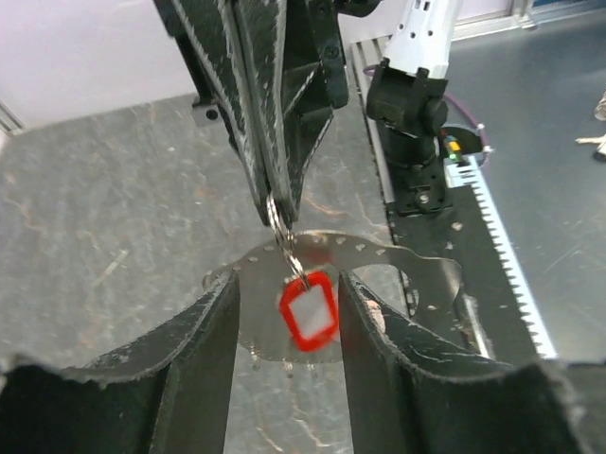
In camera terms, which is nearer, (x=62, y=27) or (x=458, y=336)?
(x=458, y=336)

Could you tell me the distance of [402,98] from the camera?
45.9 cm

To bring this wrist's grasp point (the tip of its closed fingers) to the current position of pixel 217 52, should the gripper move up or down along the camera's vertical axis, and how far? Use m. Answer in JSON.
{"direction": "up", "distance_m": 0.080}

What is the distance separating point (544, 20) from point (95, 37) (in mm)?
784

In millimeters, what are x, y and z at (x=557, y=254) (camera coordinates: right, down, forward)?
(285, 31, 463)

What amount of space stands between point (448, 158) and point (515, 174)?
0.087m

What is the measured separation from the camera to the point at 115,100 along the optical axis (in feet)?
2.703

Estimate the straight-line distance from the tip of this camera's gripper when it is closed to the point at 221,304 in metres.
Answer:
0.041

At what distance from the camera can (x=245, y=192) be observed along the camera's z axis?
0.606 m

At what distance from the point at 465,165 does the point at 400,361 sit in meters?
0.537

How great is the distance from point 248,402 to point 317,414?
75 mm

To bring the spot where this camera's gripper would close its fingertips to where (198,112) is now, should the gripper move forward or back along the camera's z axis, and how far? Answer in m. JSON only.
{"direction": "forward", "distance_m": 0.054}

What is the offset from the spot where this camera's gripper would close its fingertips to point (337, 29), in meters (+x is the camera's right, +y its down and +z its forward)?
(0.021, -0.105, 0.030)

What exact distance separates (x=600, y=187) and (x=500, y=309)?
211mm

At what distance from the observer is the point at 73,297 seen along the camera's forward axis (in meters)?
0.554

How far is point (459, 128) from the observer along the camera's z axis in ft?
1.956

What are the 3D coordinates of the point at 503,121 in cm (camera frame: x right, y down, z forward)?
(28.6, -15.1, 59.2)

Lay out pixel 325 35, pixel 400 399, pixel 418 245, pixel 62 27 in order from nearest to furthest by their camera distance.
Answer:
1. pixel 400 399
2. pixel 325 35
3. pixel 418 245
4. pixel 62 27

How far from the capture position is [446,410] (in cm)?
4.9

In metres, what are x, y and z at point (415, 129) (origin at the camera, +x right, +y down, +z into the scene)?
(0.129, -0.113, 0.476)

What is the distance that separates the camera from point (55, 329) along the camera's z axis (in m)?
0.529

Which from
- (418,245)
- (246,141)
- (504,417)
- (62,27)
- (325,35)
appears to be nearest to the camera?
(504,417)

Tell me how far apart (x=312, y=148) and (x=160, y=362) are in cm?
11.7

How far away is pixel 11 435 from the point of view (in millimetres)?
33

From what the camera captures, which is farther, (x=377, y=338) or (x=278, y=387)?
(x=278, y=387)

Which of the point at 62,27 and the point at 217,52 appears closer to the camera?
the point at 217,52

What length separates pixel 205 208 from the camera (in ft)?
1.976
